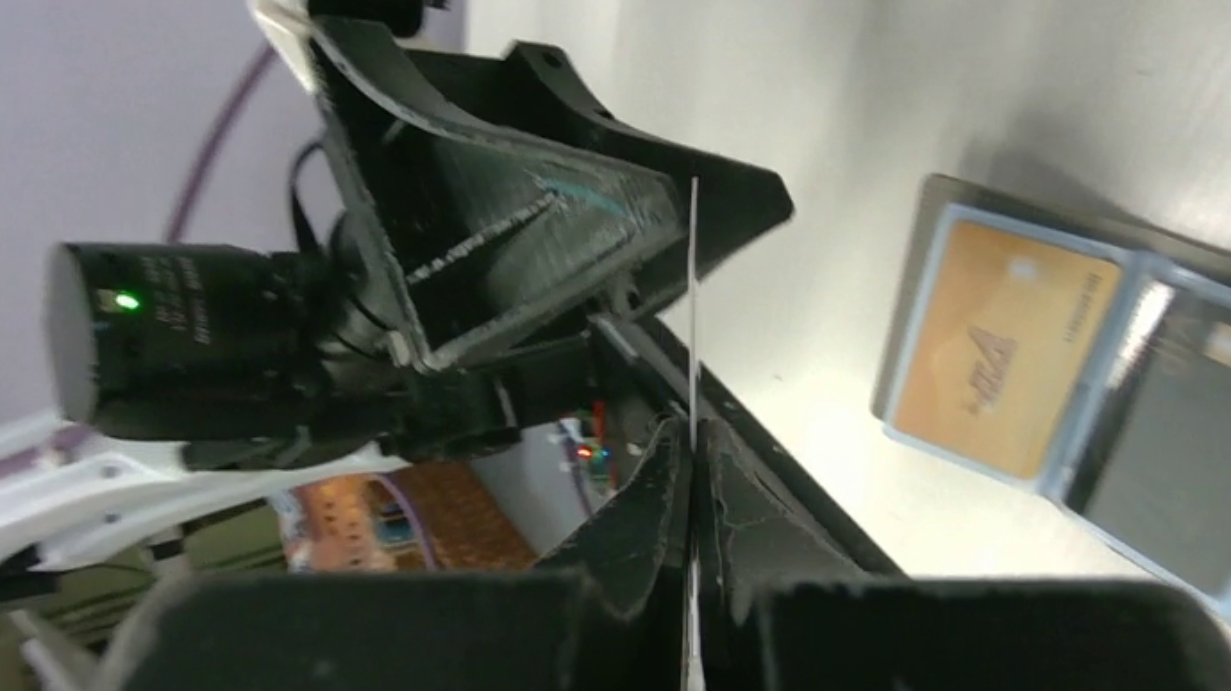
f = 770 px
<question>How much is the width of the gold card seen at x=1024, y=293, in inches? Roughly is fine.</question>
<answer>It's about 2 inches across.</answer>
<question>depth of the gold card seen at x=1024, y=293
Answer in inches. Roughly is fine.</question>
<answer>About 10 inches from the camera.</answer>
